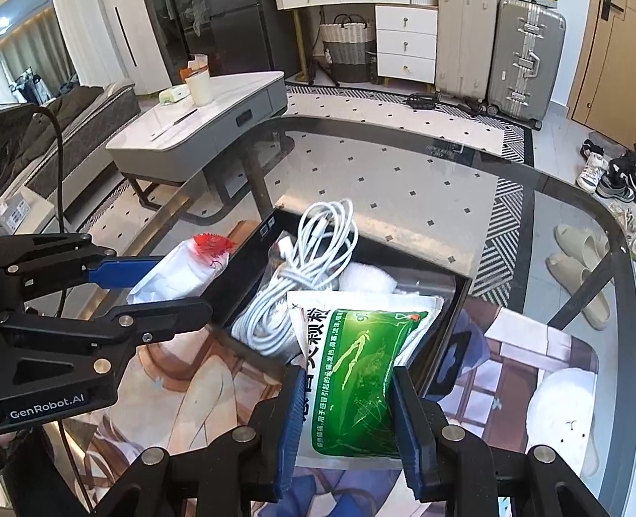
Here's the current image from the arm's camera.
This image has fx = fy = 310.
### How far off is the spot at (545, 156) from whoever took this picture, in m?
1.130 m

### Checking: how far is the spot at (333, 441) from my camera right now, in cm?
10.1 cm

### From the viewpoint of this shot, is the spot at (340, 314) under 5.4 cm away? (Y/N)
N

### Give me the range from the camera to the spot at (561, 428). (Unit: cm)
17.4 cm

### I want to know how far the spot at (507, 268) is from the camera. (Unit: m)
0.777 m

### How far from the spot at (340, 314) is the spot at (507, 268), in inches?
33.3 in

